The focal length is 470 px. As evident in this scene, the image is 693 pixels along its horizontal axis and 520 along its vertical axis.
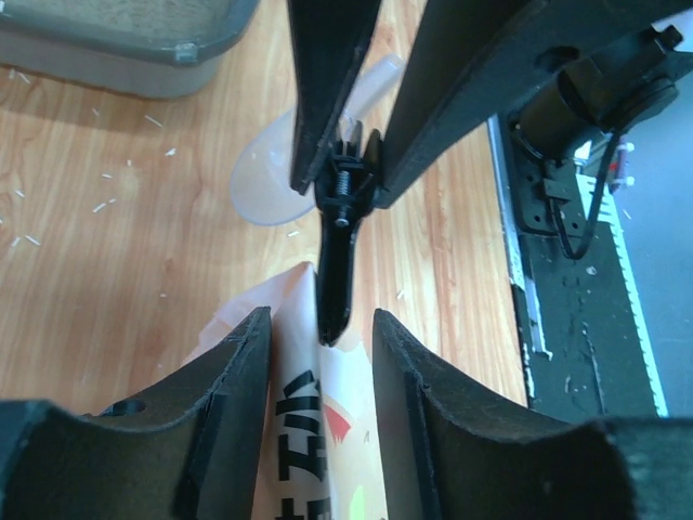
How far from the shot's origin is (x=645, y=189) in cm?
48.0

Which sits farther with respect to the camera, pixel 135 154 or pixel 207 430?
pixel 135 154

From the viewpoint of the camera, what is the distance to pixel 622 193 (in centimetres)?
46.5

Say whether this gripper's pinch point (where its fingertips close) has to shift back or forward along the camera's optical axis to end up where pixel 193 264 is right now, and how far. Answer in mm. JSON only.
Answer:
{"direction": "forward", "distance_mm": 149}

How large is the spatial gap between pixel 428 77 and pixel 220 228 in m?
0.218

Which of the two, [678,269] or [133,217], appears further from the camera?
[678,269]

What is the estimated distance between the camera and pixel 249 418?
0.102 meters

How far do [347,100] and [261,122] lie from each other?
0.259 m

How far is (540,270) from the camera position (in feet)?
1.301

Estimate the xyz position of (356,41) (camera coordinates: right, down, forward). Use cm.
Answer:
(0.2, -4.5, 9.8)

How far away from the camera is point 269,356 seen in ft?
0.432

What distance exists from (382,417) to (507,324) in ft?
0.865

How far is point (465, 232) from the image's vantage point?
15.21 inches

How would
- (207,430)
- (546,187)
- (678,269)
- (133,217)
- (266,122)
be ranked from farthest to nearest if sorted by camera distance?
(678,269) > (546,187) > (266,122) > (133,217) > (207,430)

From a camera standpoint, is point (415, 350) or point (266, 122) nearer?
point (415, 350)

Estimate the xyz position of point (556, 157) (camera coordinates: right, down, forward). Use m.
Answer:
(0.187, -0.092, 0.427)

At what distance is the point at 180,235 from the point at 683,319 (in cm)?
43.5

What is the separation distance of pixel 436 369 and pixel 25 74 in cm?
34.8

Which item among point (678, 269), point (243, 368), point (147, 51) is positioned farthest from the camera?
point (678, 269)

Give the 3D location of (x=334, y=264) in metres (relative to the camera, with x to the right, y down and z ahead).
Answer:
(-0.004, 0.002, 0.151)

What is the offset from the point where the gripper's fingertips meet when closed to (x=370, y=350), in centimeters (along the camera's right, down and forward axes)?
(2.4, 4.3, 17.1)

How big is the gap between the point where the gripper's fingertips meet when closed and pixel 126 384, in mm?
169

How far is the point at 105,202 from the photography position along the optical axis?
0.963 feet

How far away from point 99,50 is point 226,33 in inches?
3.01

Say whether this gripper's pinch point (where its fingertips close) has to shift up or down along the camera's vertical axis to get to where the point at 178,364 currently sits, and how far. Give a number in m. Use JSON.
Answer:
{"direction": "down", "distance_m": 0.043}

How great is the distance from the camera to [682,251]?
463mm

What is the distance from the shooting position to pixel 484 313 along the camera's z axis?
14.27 inches
